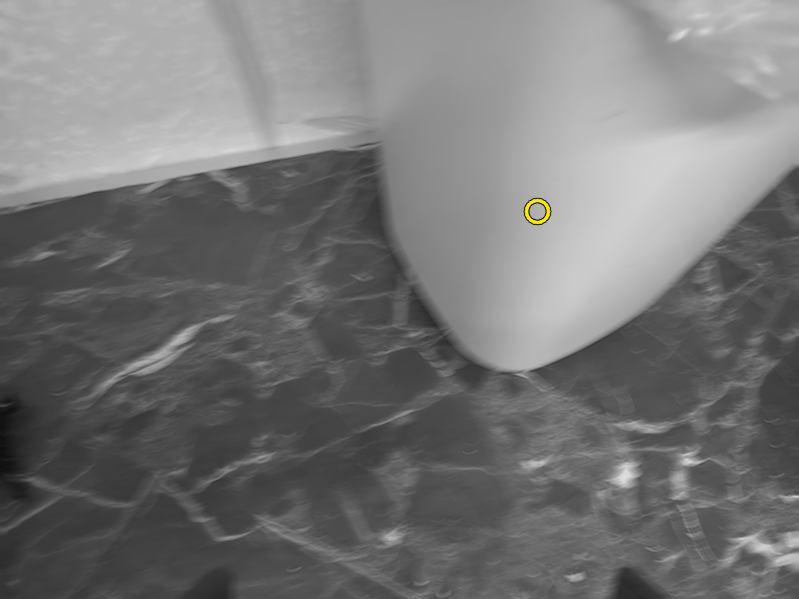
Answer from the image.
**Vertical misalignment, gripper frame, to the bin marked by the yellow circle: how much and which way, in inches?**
Offset is 2.4 inches up.

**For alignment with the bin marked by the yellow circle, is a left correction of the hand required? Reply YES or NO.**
NO

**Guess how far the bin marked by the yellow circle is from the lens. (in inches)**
It's 6.7 inches away.

